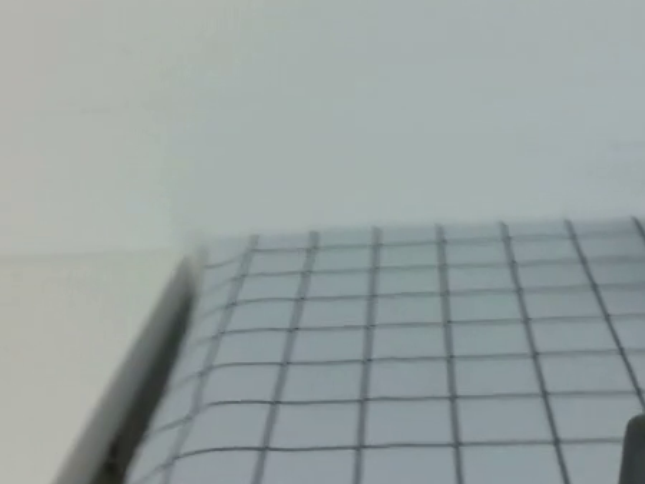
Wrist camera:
What's the depth to the spot at (78, 401)?
0.517 m
Guess how far the spot at (635, 198) is from the lens.
0.653 m
Estimate the camera's range to the spot at (558, 131).
0.635 m
Checking: how far is the spot at (386, 195) from my camera right now?
0.673 m
